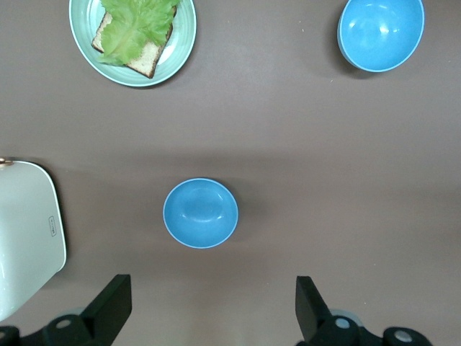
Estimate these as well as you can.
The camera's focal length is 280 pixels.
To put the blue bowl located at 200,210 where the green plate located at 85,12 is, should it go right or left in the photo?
Left.
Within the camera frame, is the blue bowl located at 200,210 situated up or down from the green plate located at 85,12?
Down.
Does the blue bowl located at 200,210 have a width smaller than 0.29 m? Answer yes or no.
Yes.
